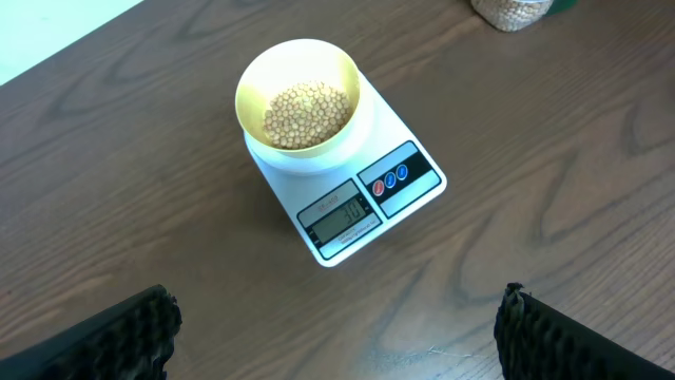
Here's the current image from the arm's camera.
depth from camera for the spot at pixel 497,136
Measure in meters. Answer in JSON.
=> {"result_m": 0.366}
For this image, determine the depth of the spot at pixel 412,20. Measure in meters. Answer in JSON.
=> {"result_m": 0.429}
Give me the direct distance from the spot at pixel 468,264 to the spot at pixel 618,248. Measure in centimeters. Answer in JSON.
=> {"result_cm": 13.8}
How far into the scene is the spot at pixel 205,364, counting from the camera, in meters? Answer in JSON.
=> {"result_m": 0.326}
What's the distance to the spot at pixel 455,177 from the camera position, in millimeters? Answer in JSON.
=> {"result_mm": 357}
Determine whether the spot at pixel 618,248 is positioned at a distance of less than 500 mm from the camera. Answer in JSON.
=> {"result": true}
